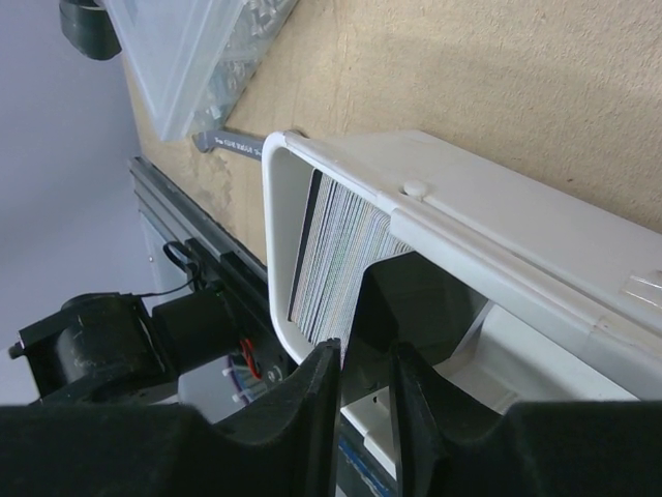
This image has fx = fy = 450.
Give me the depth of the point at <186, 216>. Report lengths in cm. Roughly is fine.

Approximately 48 centimetres.

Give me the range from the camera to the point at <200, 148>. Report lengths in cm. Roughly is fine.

It's 37 centimetres away.

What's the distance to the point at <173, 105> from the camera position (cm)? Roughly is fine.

Estimated at 28 centimetres.

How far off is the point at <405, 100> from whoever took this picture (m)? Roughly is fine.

The point at <405, 100> sits about 0.18 metres away.

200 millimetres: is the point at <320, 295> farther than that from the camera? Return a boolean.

False

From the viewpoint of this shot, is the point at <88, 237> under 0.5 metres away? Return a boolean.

False

